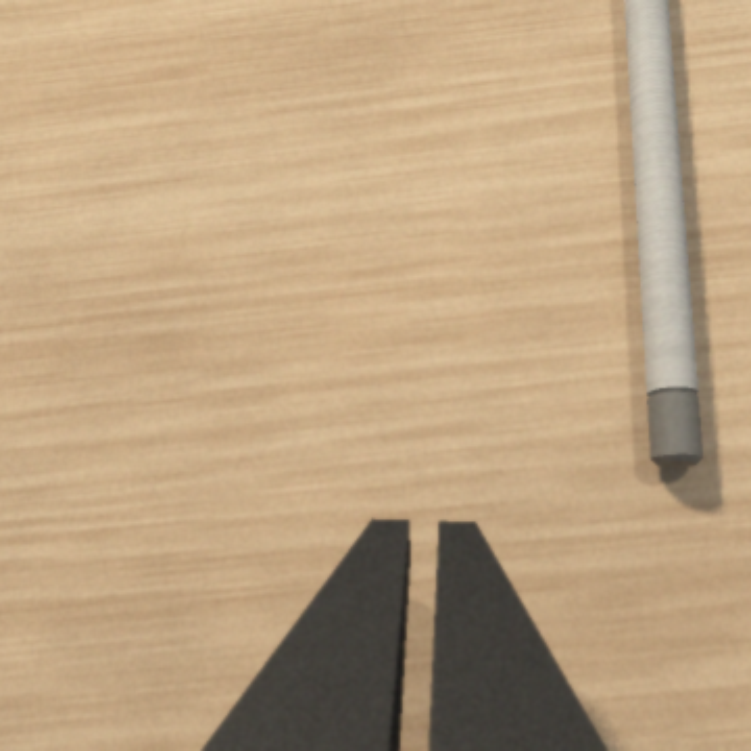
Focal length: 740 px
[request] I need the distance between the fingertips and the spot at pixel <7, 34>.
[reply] about 15.6 cm
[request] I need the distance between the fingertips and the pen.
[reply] about 7.0 cm
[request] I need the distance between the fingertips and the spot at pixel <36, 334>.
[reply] about 9.5 cm
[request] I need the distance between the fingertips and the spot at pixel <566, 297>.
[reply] about 5.8 cm
